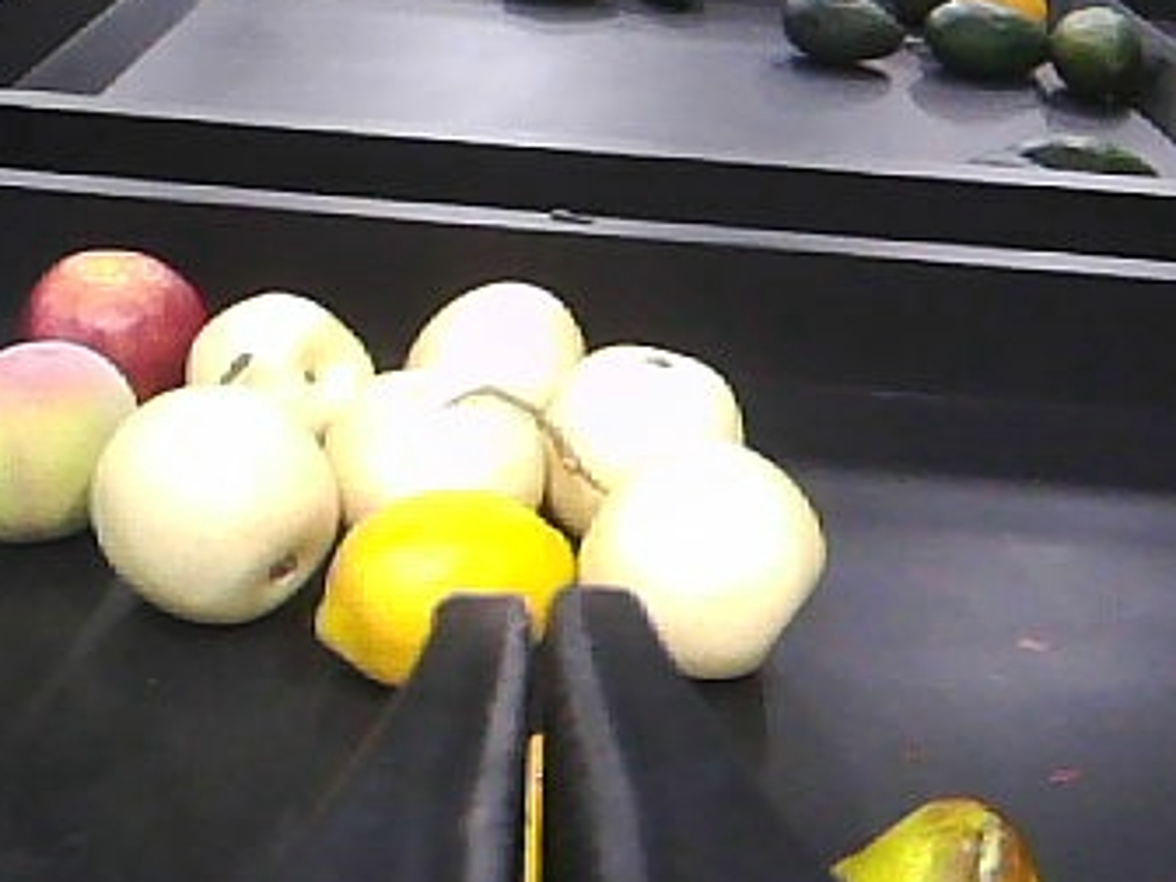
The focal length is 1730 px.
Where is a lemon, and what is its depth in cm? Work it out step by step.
Position in the image: (439, 544)
Opposite edges: (315, 627), (550, 527)
Apparent size = sqrt((550 - 315)^2 + (627 - 527)^2) = 255 px
True size ≈ 8.6 cm
Depth = focal length * true size / apparent size = 1730 * 8.6 / 255 = 58.3 cm
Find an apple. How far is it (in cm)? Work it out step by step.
Position in the image: (211, 484)
Opposite edges: (132, 587), (300, 418)
Apparent size = sqrt((300 - 132)^2 + (587 - 418)^2) = 238 px
True size ≈ 8.1 cm
Depth = focal length * true size / apparent size = 1730 * 8.1 / 238 = 58.9 cm
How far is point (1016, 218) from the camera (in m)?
0.91
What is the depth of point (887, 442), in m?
0.79
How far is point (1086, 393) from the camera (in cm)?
83.0
